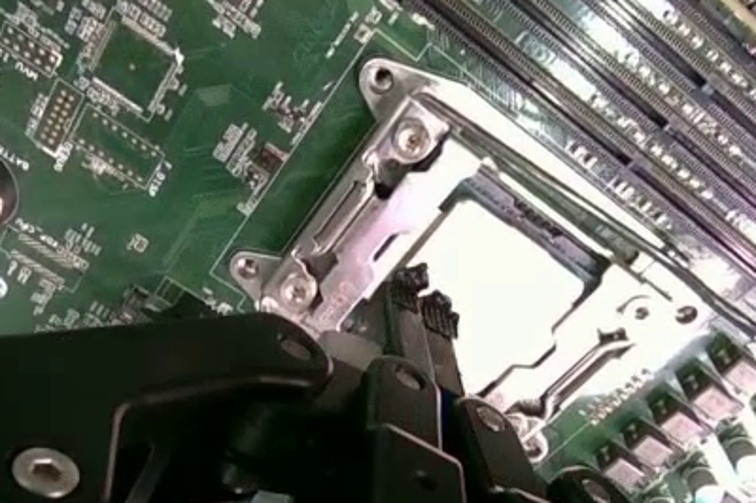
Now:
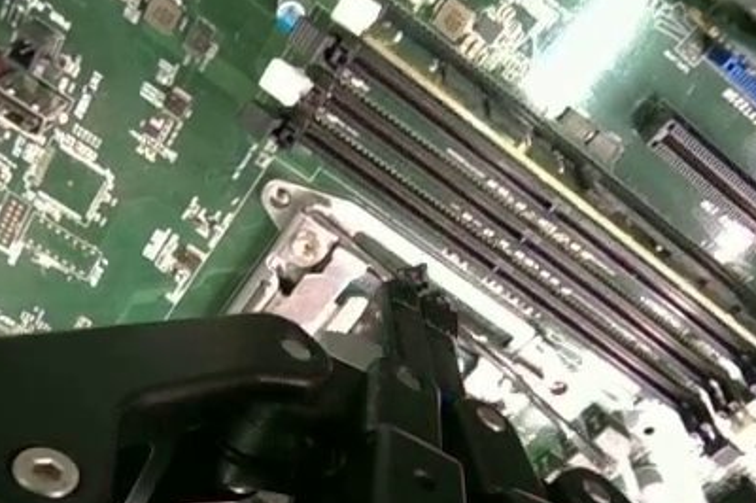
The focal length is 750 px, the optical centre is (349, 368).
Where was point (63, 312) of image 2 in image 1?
[115, 230]
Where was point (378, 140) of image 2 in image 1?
[504, 5]
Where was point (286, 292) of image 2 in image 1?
[383, 196]
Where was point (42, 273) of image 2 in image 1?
[94, 180]
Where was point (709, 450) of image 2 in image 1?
out of view
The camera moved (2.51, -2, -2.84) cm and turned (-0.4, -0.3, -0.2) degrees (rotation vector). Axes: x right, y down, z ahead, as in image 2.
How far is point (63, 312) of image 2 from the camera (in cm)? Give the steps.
In image 1: (115, 230)
Lens distortion: small
Without the rotation = (115, 230) rotated by (0.4, 0.3, 0.2) degrees = (119, 224)
Disparity in y = 224 − 312 = -88 px
Pixels from centre = 224 − 368 = -144 px
Depth = (focal length × move down − pixels from centre × move ahead) ÷ disparity = (750 × (-2) − (-144) × (-2.84)) ÷ (-88) = (-1500 − 408.96) ÷ (-88) = -1908.96 ÷ (-88) = 21.7 cm
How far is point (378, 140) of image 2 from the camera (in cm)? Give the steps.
In image 1: (504, 5)
Lens distortion: small
Without the rotation = (504, 5) rotated by (0.4, 0.3, 0.2) degrees = (510, -1)
Disparity in y = -1 − 140 = -141 px
Pixels from centre = -1 − 368 = -369 px
Depth = (focal length × move down − pixels from centre × move ahead) ÷ disparity = (750 × (-2) − (-369) × (-2.84)) ÷ (-141) = (-1500 − 1047.96) ÷ (-141) = -2547.96 ÷ (-141) = 18.1 cm
